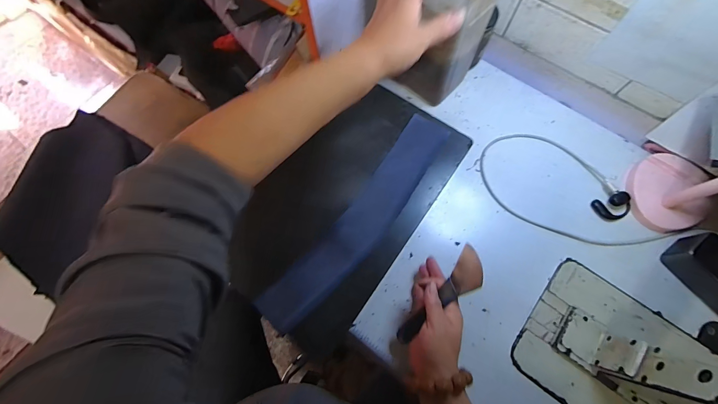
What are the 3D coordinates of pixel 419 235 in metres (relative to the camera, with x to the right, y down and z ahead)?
(0.094, 0.051, 0.485)

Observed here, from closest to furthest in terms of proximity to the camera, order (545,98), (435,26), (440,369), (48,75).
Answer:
(435,26) → (440,369) → (545,98) → (48,75)

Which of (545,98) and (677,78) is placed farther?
(545,98)

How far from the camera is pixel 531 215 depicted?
493mm

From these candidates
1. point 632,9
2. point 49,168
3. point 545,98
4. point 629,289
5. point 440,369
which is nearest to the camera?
point 440,369

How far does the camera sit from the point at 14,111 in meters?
1.61

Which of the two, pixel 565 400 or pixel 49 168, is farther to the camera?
pixel 49 168

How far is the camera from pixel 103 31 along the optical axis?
0.92m

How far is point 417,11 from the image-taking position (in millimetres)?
306

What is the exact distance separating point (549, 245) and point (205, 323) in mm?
471

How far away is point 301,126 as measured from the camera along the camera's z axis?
28.6 centimetres

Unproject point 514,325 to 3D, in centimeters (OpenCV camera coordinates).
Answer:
(21.9, 17.4, 44.1)

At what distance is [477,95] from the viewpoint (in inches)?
22.07

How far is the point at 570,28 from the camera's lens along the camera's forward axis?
468mm

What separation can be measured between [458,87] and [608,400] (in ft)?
1.67

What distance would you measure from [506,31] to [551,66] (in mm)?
96

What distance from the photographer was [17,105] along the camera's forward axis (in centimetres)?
163.6

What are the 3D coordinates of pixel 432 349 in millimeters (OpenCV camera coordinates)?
(82, 165, 351)

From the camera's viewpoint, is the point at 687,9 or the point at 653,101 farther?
the point at 653,101

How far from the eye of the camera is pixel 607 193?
0.49 meters

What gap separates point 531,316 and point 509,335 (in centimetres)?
4.4

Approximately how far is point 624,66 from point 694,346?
0.39m

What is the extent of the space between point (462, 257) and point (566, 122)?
34.5cm
